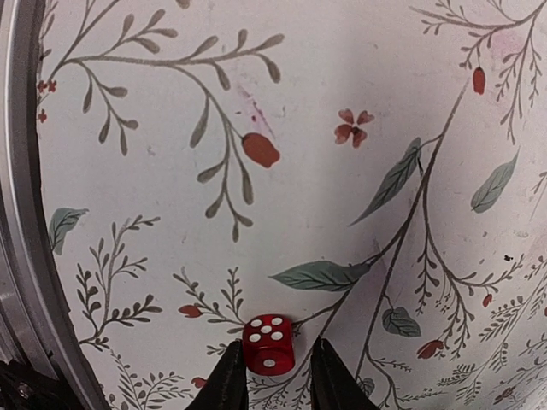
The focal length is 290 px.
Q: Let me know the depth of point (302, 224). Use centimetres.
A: 8.4
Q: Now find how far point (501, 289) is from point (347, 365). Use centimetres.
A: 7.3
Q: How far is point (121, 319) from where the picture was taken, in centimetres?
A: 9.8
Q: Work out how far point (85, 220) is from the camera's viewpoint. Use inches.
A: 3.3
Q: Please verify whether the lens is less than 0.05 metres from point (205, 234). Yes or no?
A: no
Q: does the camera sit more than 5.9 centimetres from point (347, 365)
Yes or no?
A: yes
